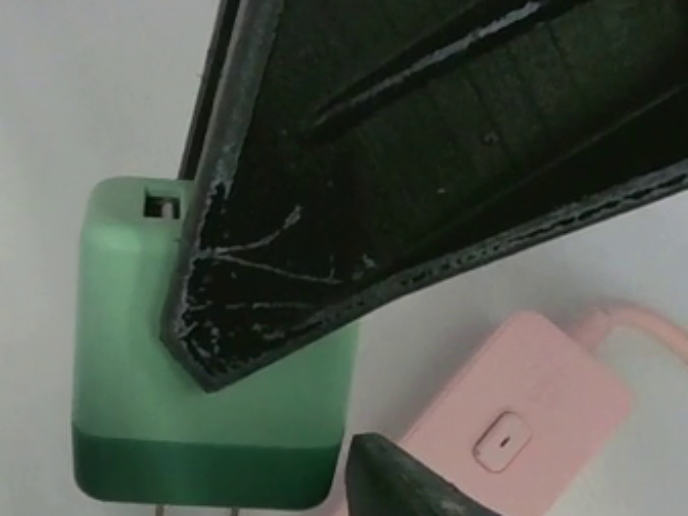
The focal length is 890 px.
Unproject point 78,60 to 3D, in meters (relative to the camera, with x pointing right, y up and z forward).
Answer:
(-0.092, 0.069, 0.304)

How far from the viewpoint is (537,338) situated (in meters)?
0.28

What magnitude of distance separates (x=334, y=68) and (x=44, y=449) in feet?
0.67

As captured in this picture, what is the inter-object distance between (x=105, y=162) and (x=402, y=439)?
13.4cm

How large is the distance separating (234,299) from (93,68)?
0.22 metres

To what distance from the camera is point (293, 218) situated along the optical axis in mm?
110

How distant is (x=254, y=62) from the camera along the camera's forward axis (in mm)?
101

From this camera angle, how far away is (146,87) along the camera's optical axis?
0.30m

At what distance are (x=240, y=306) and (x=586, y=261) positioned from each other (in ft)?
0.72

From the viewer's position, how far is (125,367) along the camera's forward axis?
119 millimetres

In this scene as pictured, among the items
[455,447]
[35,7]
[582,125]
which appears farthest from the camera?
[35,7]

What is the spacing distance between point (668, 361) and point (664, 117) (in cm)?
21.9

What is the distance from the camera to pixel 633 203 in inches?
4.23

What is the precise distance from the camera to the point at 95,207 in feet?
0.39

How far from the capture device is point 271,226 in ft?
0.36

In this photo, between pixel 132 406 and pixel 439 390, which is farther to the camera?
pixel 439 390

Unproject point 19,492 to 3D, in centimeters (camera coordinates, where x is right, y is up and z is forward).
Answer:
(-10.1, -7.3, 26.0)

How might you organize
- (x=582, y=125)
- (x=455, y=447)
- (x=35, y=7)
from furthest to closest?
(x=35, y=7) → (x=455, y=447) → (x=582, y=125)

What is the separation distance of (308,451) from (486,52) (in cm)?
6.0

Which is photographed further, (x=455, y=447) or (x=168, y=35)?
(x=168, y=35)

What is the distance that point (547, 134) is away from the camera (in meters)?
0.11

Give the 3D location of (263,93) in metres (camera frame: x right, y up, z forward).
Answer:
(-0.010, 0.019, 0.103)

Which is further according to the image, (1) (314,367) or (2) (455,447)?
(2) (455,447)
